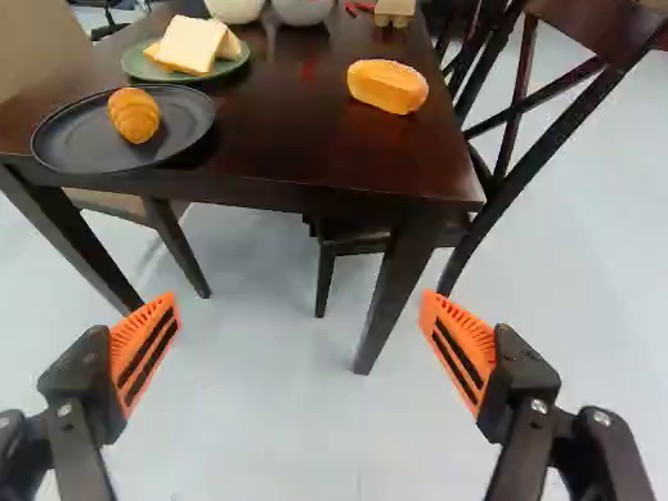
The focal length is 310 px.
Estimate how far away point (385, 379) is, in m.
0.893
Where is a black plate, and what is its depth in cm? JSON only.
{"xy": [185, 130], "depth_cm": 45.4}
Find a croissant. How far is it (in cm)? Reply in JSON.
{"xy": [134, 113], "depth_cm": 42.4}
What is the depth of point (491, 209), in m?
0.714
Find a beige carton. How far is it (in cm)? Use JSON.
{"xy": [394, 7], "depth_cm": 75.2}
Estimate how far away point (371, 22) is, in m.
0.818
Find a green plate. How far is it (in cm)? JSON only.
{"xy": [193, 76], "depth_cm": 57.4}
